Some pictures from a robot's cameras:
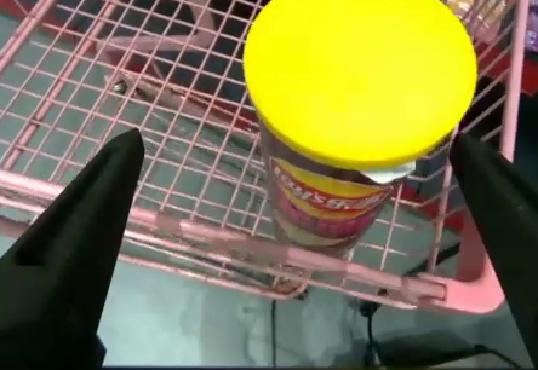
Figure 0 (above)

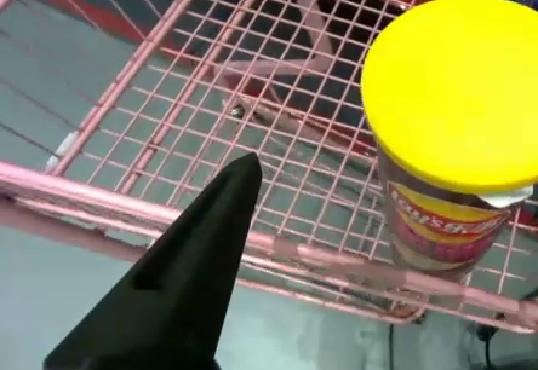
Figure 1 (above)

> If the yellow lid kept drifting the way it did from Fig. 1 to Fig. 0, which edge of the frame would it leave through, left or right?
Left
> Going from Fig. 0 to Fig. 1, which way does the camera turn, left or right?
Left
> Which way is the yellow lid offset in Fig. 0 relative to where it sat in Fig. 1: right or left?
Left
